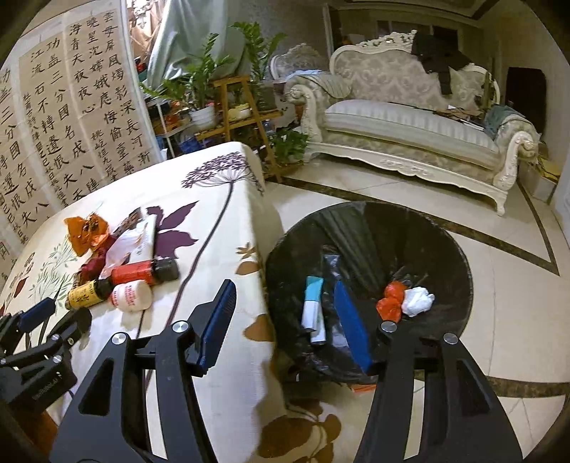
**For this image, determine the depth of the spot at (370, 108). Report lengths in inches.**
Maybe 48.2 inches.

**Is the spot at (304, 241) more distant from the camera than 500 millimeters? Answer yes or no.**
No

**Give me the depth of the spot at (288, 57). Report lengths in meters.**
Approximately 2.461 meters.

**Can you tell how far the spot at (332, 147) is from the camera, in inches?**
59.1 inches from the camera.

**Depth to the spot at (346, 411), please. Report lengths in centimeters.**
Depth: 16.8 centimeters.

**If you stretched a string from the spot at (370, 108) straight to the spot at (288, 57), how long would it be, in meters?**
approx 2.146 meters

